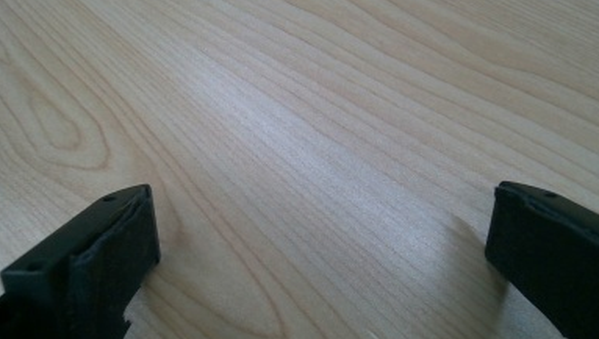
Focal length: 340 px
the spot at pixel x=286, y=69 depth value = 12.6 cm
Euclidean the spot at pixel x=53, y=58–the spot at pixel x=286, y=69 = 8.9 cm
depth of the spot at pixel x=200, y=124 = 11.4 cm
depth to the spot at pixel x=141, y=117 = 11.5 cm
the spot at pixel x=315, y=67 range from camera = 12.7 cm
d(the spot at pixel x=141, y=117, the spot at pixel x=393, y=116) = 8.6 cm
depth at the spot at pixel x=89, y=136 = 11.1 cm
